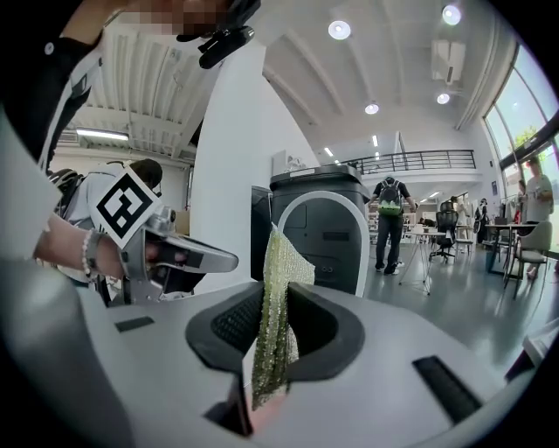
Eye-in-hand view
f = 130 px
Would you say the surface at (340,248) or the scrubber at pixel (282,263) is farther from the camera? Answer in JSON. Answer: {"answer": "surface at (340,248)"}
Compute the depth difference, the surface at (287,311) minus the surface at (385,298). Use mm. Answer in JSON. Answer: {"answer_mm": -950}
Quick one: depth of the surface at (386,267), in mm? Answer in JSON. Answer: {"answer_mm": 1598}
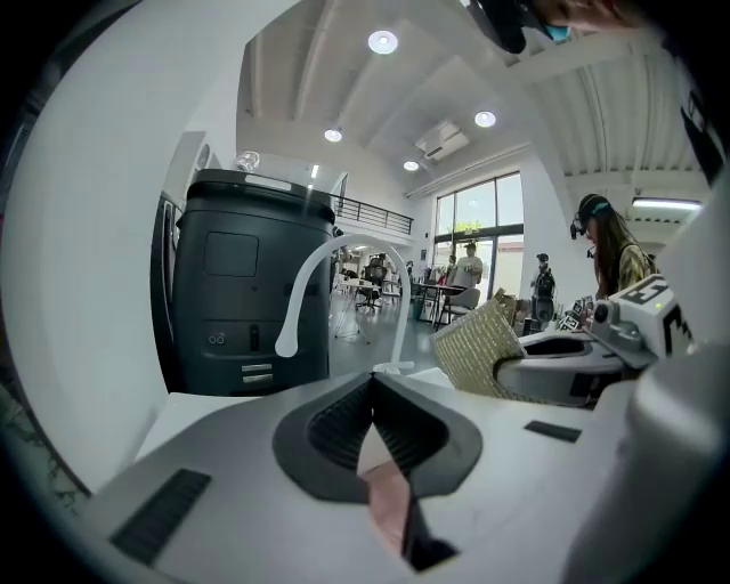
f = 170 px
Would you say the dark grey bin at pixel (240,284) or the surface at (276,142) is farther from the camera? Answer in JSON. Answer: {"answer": "surface at (276,142)"}
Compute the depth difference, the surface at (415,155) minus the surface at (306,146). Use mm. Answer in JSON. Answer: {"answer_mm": 688}
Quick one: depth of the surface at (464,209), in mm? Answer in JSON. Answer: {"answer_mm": 4996}
